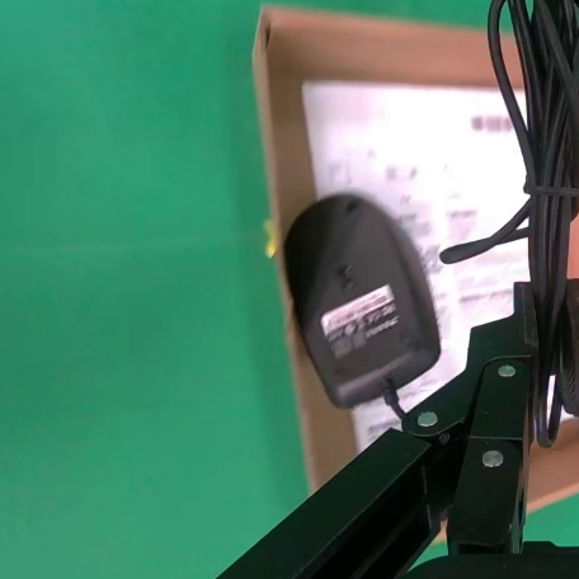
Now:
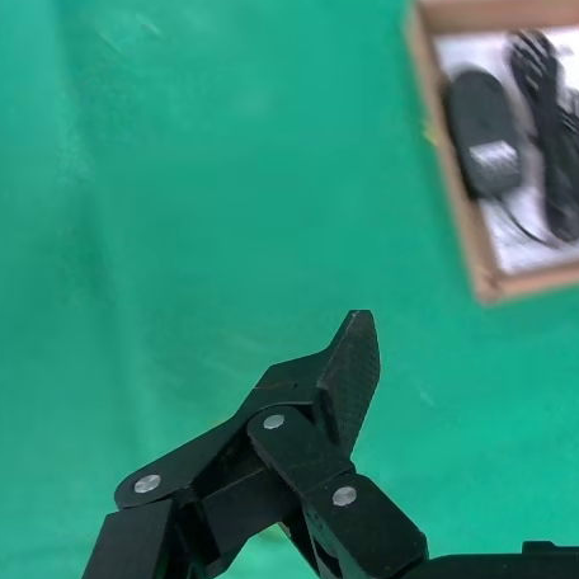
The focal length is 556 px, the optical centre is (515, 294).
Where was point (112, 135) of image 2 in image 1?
out of view
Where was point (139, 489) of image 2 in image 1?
on the gripper
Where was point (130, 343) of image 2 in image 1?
out of view
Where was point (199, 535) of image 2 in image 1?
on the gripper
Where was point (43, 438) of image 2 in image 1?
out of view
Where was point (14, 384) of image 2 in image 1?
out of view
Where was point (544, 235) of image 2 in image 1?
hidden
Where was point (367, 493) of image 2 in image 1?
on the gripper
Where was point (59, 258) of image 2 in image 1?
out of view
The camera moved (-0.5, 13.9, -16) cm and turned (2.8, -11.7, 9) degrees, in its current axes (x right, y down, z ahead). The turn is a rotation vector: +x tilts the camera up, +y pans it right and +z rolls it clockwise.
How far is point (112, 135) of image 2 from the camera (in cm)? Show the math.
Match in image 1: out of view, so can't triangulate
Depth by eye ≈ 37.1 cm
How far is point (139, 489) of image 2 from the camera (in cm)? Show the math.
Match in image 1: it moves with the camera, so can't triangulate
Depth by eye ≈ 8.6 cm
